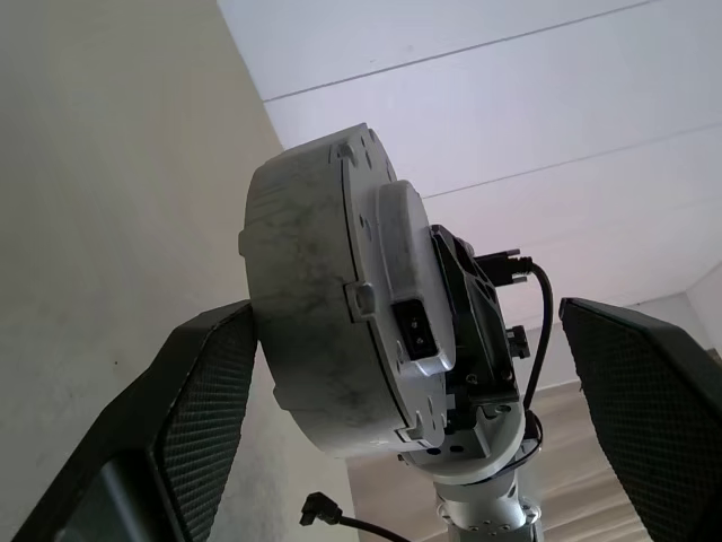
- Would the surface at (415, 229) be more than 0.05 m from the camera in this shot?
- yes
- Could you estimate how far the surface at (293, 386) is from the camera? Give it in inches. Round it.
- 4 in
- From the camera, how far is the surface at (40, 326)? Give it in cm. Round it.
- 16 cm
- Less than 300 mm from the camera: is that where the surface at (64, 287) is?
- yes
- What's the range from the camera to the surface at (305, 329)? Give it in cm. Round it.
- 9 cm
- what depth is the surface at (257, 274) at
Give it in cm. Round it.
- 10 cm
